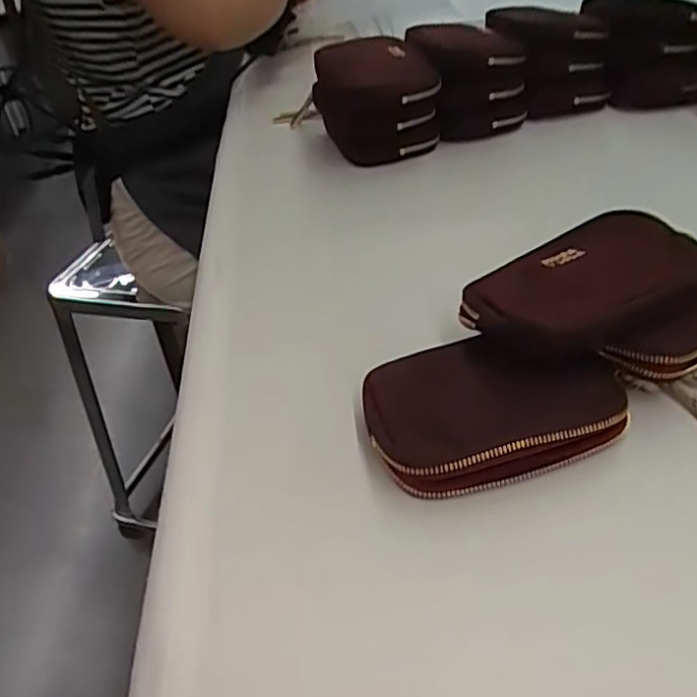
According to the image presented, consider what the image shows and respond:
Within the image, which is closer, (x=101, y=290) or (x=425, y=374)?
(x=425, y=374)

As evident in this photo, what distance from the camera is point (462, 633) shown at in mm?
305

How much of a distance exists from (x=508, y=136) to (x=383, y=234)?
0.178 meters

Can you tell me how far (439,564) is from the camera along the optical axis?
31.0 cm

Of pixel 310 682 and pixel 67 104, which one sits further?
pixel 67 104

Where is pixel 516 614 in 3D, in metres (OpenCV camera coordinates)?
(0.075, 0.119, 0.303)

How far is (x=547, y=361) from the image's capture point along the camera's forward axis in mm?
317

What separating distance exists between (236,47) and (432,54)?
0.274 m

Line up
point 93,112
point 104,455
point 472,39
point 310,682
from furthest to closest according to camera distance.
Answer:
point 104,455
point 93,112
point 472,39
point 310,682

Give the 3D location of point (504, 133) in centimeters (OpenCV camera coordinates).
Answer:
(14.1, -19.4, 61.2)

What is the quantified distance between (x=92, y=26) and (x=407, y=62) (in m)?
0.430

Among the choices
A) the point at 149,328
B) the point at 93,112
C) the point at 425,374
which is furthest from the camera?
the point at 149,328

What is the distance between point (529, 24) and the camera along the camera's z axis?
0.560m

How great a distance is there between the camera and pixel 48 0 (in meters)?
0.746

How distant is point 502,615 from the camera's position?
0.997ft

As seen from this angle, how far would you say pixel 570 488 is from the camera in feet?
0.995

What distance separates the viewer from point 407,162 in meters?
0.593

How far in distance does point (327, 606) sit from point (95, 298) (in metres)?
0.880

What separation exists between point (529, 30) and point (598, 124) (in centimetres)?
9.9

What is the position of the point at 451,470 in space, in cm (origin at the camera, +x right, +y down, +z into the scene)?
(4.4, 5.2, 29.1)

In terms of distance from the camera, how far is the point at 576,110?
24.32 inches

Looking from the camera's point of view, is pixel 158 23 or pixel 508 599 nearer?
pixel 508 599

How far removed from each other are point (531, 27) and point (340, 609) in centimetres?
48.6
